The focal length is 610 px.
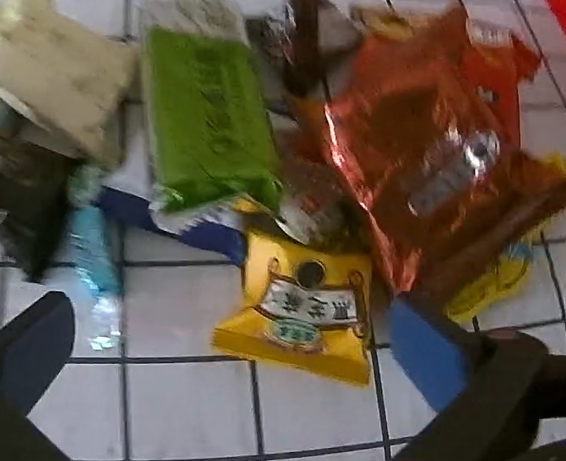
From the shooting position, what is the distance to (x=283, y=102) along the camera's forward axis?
0.26m

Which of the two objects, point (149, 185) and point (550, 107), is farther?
point (550, 107)

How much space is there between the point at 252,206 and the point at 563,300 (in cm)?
15.1

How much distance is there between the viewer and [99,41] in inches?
8.93

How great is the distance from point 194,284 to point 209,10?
0.12 meters

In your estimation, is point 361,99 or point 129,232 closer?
point 361,99

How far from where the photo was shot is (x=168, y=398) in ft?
0.69

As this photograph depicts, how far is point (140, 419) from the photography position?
0.21 meters

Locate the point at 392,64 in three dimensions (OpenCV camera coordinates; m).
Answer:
(0.041, -0.061, 0.219)

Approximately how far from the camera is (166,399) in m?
0.21

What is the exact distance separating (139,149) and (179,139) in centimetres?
3.2

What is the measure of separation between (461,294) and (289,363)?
7.5 centimetres

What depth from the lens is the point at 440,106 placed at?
0.20m

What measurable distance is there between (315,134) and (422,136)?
0.04 meters

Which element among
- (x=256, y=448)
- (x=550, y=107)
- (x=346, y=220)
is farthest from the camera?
(x=550, y=107)

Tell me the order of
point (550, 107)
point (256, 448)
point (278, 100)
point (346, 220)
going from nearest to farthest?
point (256, 448) < point (346, 220) < point (278, 100) < point (550, 107)

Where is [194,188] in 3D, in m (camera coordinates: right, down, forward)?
(-0.030, -0.014, 0.204)

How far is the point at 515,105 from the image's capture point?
25.4cm

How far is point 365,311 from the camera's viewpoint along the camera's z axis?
0.713 feet

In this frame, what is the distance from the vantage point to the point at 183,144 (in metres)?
0.21

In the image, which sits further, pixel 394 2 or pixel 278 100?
pixel 394 2

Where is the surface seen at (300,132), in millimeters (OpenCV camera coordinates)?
(7, -39, 244)

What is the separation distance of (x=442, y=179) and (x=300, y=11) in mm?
96
